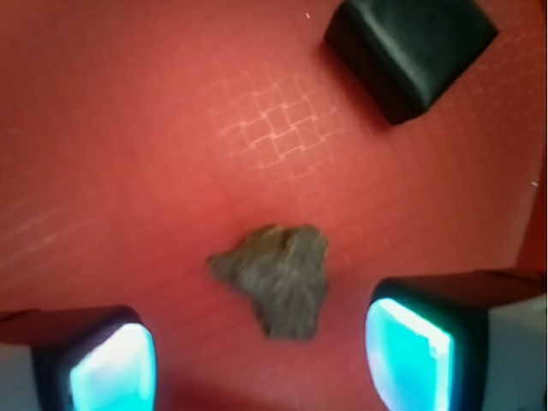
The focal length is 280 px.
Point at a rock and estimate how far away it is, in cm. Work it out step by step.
Pixel: (279, 278)
Opposite edges: (225, 282), (327, 282)
Size in pixels = 327 - 225 = 102 px
Real size ≈ 2.9 cm
Distance = focal length × real size / size in pixels = 280 × 2.9 / 102 = 8.0 cm
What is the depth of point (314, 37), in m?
0.10
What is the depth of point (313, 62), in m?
0.10
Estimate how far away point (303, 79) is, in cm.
10.4
